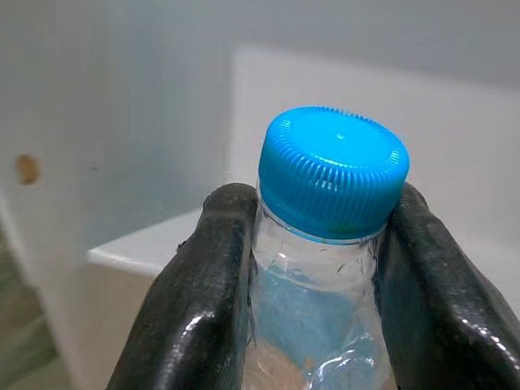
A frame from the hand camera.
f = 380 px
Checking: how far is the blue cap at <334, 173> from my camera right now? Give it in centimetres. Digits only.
6.8
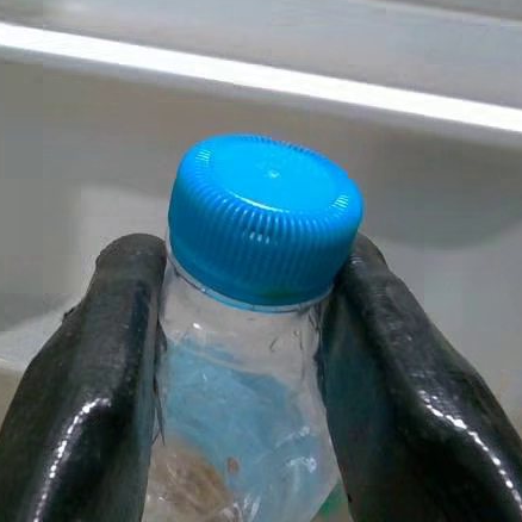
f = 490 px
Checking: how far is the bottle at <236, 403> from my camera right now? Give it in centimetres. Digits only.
9.1
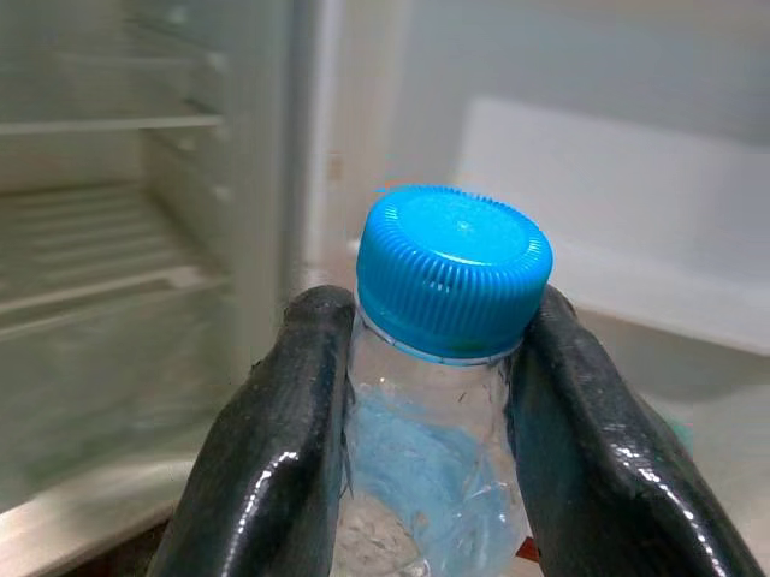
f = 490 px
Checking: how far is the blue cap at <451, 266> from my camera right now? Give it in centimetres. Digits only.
6.9
